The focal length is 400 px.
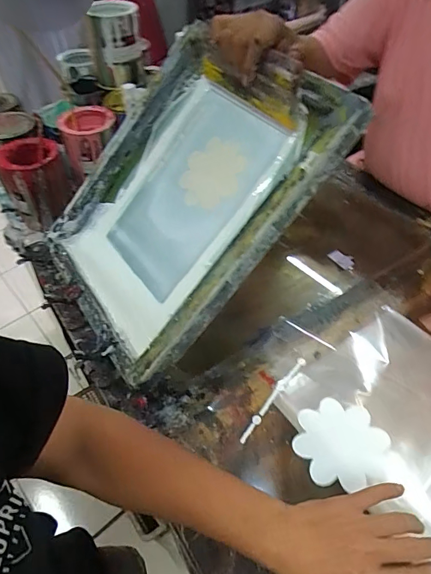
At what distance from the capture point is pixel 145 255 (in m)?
0.64

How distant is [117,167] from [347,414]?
0.53 m

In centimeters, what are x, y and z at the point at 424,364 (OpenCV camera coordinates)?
(32.2, 12.0, 62.3)

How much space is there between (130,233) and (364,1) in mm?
625

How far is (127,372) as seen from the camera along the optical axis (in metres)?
0.54

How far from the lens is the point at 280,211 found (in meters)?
0.48

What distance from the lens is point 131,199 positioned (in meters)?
0.68

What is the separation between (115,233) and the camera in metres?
0.69

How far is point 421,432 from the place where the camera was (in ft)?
1.76

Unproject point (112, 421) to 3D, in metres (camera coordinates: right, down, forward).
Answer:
(-0.096, 0.124, 0.374)

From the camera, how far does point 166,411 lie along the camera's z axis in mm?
563

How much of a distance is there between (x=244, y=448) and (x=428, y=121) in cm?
72.7

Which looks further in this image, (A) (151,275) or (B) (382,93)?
(B) (382,93)

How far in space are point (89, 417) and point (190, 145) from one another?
0.46m

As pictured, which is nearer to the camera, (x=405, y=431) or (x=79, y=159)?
(x=405, y=431)

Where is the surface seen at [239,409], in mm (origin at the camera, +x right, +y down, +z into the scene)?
(34, 170, 559)

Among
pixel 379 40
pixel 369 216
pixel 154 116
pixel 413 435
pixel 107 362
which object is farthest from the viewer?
pixel 369 216

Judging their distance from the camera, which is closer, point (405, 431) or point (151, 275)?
point (405, 431)

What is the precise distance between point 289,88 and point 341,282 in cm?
35.9

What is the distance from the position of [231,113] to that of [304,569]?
57.1 cm

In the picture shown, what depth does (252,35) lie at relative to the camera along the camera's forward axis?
511 millimetres

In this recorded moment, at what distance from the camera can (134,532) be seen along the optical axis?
103.7 cm

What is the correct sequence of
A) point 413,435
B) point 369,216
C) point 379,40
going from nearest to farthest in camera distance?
1. point 413,435
2. point 379,40
3. point 369,216
